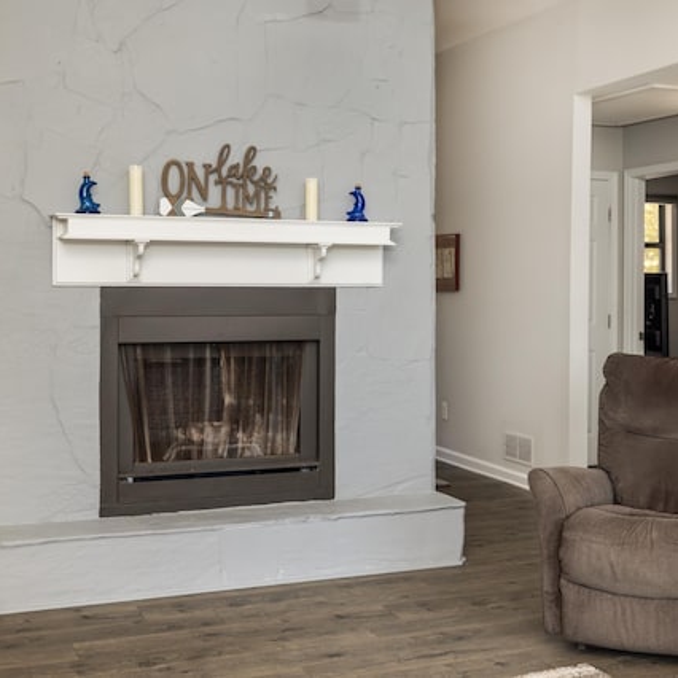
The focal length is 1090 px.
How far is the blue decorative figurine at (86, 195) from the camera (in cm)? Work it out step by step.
Opposite edges: (87, 171), (87, 214)
Real size ≈ 16.3 cm
Size in pixels = 214 − 171 = 43 px
Distance = focal length × real size / size in pixels = 1090 × 16.3 / 43 = 413.2 cm
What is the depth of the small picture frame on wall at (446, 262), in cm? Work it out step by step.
Opposite edges: (448, 233), (448, 292)
Real size ≈ 39.6 cm
Size in pixels = 292 − 233 = 59 px
Distance = focal length × real size / size in pixels = 1090 × 39.6 / 59 = 731.6 cm
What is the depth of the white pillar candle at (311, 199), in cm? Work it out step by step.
Opposite edges: (311, 177), (311, 221)
Real size ≈ 18.3 cm
Size in pixels = 221 − 177 = 44 px
Distance = focal length × real size / size in pixels = 1090 × 18.3 / 44 = 453.3 cm
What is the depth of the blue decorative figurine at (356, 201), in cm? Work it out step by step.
Opposite edges: (356, 184), (356, 222)
Real size ≈ 16.2 cm
Size in pixels = 222 − 184 = 38 px
Distance = focal length × real size / size in pixels = 1090 × 16.2 / 38 = 464.7 cm
